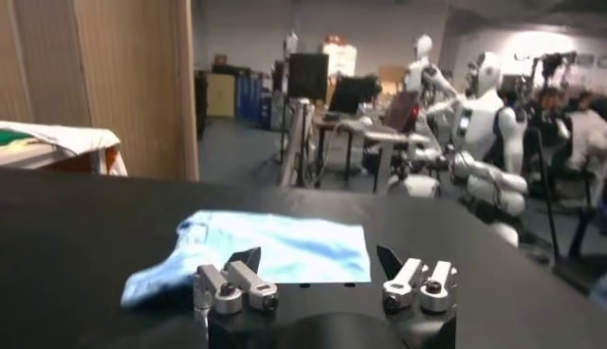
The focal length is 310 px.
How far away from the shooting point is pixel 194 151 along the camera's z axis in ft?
5.35

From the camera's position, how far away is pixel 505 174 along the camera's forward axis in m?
1.55

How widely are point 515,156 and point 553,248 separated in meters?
1.13

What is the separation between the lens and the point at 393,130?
1802 millimetres

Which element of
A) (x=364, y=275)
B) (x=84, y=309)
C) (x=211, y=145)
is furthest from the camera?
(x=211, y=145)

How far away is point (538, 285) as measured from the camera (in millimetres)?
437

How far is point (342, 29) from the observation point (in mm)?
6720

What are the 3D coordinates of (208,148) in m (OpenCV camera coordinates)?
(-1.412, -0.456, 4.553)

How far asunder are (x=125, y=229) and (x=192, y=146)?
119.5 cm

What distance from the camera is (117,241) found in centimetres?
46.5

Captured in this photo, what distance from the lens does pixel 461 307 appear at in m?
0.38

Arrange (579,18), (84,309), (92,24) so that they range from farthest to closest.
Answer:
(579,18) > (92,24) > (84,309)

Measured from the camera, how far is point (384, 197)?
730 millimetres

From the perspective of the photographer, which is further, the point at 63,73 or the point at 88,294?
the point at 63,73

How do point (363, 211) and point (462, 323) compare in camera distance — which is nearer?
point (462, 323)

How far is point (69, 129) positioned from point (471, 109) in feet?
6.40

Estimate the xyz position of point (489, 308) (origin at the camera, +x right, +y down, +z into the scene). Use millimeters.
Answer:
(229, 160, 382)

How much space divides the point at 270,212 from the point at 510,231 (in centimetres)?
183.0

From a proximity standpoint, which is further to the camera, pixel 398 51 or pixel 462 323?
pixel 398 51

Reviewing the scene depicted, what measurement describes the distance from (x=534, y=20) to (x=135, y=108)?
726.6 cm

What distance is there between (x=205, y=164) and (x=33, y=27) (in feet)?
7.02

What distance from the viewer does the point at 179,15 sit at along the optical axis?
1.61 m

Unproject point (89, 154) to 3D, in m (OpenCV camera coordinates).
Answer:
(-0.873, -0.104, 1.254)
